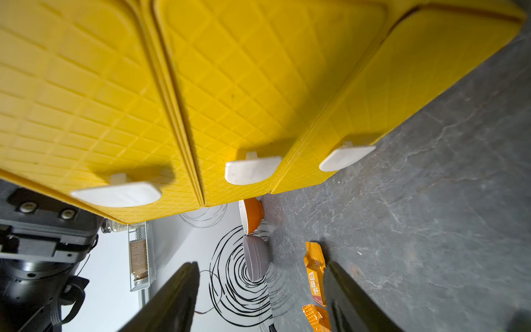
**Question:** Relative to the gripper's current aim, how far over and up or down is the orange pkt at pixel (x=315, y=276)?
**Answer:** right by 7.5 centimeters, down by 15.7 centimeters

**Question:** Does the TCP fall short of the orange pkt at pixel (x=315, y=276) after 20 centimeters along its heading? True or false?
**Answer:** false

